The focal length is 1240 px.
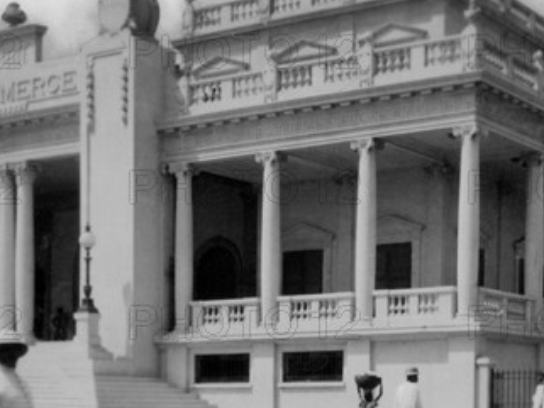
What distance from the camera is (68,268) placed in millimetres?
36895

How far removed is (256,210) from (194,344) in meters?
5.82

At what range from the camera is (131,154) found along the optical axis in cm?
2904

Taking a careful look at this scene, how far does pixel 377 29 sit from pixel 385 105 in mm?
6407

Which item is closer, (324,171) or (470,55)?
(470,55)

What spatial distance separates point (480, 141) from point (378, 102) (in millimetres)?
2357

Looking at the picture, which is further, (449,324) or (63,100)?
(63,100)

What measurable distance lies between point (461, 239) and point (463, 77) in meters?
3.38

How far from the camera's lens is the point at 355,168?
3112cm

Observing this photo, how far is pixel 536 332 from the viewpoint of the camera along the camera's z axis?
2732 centimetres

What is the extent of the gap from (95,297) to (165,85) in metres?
5.39

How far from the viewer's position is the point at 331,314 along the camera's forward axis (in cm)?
2735

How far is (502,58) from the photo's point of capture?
27.7 m

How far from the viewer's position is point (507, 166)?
30.9 meters

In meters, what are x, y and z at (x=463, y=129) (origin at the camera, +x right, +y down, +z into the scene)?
(3.98, -1.55, 25.69)

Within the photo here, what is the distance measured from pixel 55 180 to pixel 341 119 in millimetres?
10885

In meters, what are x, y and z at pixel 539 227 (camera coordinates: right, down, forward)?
(6.07, 0.54, 27.93)

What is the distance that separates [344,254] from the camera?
31480 millimetres

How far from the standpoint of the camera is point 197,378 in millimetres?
29119

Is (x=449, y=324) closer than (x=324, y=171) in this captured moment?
Yes

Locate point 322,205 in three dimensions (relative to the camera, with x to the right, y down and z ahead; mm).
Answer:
(1322, 44, 32145)
